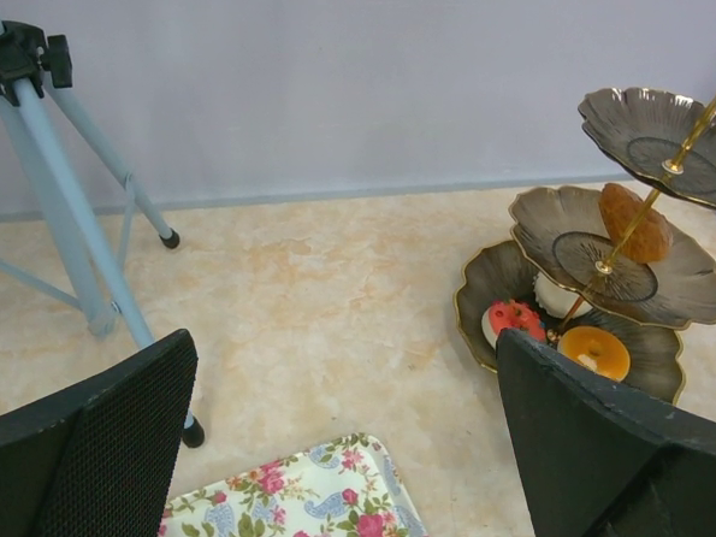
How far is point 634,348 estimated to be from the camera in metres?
0.561

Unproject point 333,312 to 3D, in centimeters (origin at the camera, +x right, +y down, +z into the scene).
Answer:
(-2.7, 4.8, 57.1)

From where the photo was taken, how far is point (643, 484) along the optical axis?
0.251ft

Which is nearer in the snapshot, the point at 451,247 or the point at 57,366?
the point at 57,366

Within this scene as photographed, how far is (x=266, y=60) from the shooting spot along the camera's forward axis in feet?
1.876

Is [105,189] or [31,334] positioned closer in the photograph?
[31,334]

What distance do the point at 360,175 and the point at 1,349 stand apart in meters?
0.464

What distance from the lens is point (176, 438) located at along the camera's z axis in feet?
0.426

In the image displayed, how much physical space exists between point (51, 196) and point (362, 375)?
0.318 m

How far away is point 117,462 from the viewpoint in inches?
3.80

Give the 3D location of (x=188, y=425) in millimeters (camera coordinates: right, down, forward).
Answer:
(-144, 133, 434)

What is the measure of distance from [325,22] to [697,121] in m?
0.371

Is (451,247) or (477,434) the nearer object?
(477,434)

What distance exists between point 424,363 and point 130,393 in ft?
1.517

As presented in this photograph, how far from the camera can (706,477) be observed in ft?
0.207

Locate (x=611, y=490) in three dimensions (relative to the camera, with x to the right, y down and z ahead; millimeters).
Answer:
(42, 36, 85)

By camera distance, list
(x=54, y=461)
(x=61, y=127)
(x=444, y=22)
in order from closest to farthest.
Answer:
1. (x=54, y=461)
2. (x=61, y=127)
3. (x=444, y=22)

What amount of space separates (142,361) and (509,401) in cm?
9.2

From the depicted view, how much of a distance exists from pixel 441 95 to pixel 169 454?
2.028 feet

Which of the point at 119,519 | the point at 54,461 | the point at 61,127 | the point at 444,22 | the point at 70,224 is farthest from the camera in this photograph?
the point at 444,22

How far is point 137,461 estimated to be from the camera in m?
0.106

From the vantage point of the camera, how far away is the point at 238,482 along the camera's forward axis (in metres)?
0.431

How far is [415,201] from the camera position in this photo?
2.348 ft
